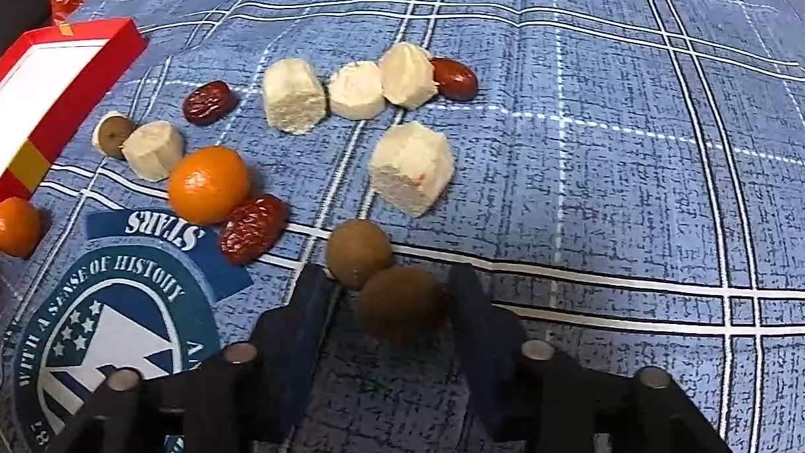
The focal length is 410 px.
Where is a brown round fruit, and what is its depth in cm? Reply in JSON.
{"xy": [403, 305], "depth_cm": 10.7}
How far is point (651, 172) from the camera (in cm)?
13.9
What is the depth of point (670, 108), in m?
0.156
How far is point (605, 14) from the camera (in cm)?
20.4
